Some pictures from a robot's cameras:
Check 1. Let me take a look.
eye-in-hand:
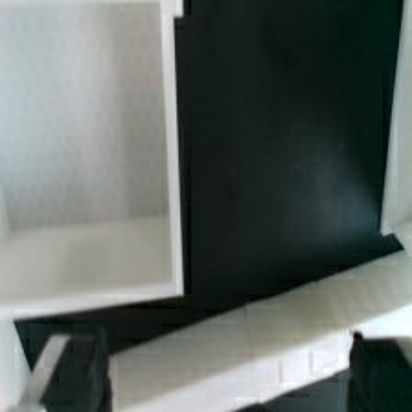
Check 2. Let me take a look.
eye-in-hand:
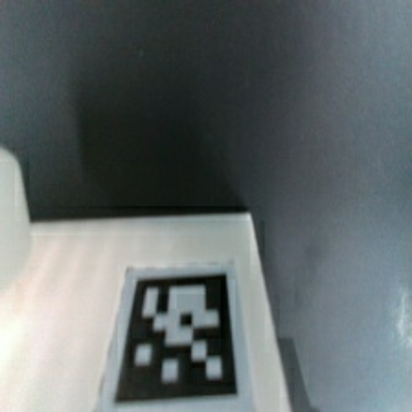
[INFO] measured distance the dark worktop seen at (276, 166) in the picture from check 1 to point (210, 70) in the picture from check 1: 5.4 cm
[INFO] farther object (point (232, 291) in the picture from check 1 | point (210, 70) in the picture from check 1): Point (232, 291) in the picture from check 1
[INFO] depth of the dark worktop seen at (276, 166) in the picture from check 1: 18.1 cm
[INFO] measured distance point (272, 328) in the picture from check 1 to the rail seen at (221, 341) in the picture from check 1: 3.5 cm
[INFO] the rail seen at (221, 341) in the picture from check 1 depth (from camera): 19.7 cm
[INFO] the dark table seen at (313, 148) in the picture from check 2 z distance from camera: 7.5 cm
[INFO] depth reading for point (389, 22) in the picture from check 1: 16.7 cm
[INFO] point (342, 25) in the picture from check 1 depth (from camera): 16.4 cm
